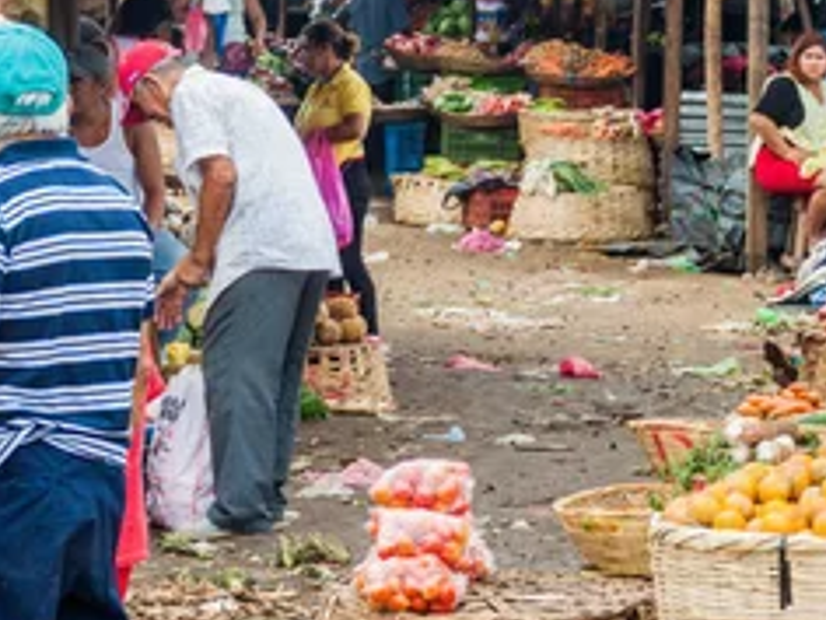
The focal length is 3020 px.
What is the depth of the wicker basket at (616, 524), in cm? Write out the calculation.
Endpoints: (552, 505), (661, 505)
Actual size ≈ 33.8 cm
Apparent size = 661 - 552 = 109 px
Depth = focal length · actual size / apparent size = 3020 · 33.8 / 109 = 936.5 cm
